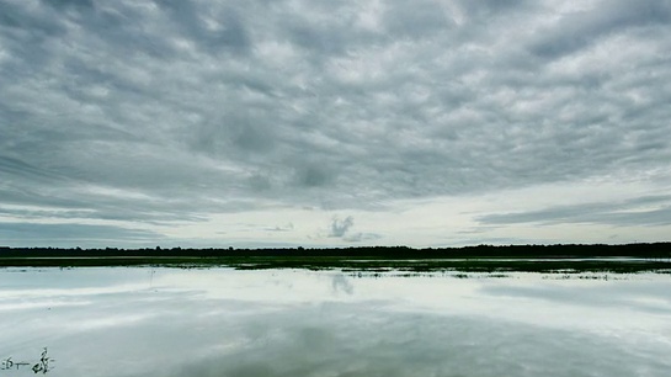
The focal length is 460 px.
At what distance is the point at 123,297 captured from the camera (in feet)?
111

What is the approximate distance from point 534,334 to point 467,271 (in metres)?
38.6

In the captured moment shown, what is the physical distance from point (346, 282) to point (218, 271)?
28052 mm

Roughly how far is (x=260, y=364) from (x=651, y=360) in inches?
490

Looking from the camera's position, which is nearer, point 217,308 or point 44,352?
point 44,352

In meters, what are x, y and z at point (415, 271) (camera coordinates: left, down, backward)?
(-10.15, 10.53, -57.82)

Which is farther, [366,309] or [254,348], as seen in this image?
[366,309]

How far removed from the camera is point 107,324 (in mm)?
22693

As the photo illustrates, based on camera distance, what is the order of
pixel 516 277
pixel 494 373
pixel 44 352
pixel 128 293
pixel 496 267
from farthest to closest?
pixel 496 267, pixel 516 277, pixel 128 293, pixel 44 352, pixel 494 373

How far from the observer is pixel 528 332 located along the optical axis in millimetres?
18985

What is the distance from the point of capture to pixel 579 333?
60.7 feet

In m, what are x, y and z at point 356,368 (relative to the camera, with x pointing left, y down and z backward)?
(-0.65, 5.50, -14.08)

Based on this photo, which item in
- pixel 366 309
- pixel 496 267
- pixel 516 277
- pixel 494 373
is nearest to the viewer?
pixel 494 373

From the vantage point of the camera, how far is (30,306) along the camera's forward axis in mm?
29421

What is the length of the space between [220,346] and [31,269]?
2632 inches

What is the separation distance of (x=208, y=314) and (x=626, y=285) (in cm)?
3267

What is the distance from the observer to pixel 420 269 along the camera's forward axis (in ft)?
208

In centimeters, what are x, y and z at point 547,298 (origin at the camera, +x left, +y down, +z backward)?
(-1358, 708, -2903)

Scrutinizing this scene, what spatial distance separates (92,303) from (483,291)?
26.8 meters

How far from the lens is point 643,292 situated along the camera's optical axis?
31.5m

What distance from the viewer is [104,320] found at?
23788 mm

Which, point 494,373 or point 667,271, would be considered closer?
point 494,373

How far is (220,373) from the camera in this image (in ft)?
45.4
